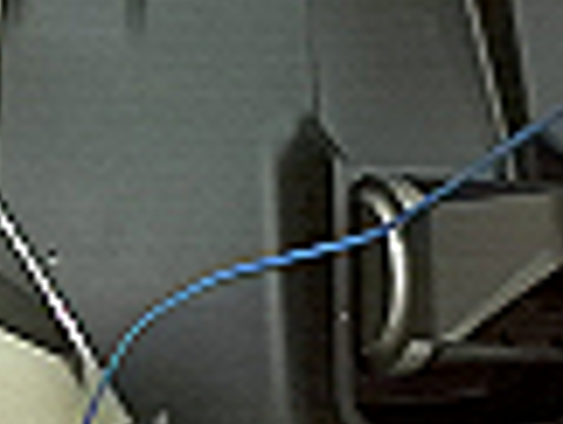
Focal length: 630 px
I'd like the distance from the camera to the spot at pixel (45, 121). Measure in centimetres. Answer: 39.9 cm
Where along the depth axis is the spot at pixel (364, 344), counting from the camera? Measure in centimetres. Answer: 38.3 cm
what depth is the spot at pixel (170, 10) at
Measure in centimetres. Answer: 43.7 cm
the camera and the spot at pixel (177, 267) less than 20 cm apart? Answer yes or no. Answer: no
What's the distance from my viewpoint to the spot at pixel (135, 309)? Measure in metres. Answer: 0.392 m
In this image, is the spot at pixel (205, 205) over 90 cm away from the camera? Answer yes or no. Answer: no
